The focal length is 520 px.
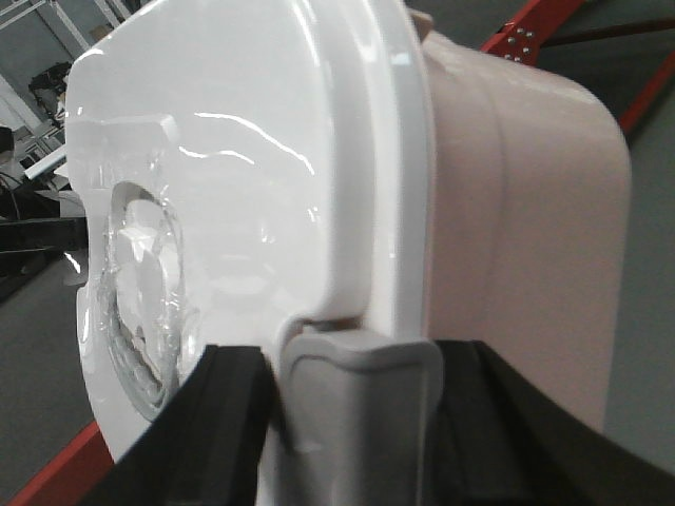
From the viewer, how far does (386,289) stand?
0.099 metres

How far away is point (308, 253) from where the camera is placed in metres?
0.106

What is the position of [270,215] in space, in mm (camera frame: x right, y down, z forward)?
(-15, -5, 114)

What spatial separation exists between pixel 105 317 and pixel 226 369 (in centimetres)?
16.7

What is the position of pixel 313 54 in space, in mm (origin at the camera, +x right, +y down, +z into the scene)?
(-5, -35, 101)

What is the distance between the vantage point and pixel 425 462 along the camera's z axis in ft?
0.304

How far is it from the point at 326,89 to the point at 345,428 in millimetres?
62

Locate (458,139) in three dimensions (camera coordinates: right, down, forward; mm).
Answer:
(24, -20, 105)

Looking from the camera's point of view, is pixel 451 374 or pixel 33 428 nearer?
pixel 451 374

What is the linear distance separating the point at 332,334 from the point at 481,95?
2.36 inches

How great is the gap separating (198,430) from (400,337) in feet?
0.126

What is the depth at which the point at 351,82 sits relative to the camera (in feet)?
0.328

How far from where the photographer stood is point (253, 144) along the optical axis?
110 millimetres

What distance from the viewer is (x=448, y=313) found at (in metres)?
0.110

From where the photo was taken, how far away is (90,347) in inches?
10.52

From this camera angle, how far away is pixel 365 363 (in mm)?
86

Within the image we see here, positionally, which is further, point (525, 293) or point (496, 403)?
point (525, 293)

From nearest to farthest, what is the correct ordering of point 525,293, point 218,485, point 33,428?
1. point 218,485
2. point 525,293
3. point 33,428

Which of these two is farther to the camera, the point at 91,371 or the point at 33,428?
the point at 33,428

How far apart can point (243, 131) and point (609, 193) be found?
0.094 metres

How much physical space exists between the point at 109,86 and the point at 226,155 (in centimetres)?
9.7

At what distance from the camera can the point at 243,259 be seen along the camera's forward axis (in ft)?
0.396

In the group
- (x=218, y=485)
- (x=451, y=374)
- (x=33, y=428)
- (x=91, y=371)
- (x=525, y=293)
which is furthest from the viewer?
(x=33, y=428)
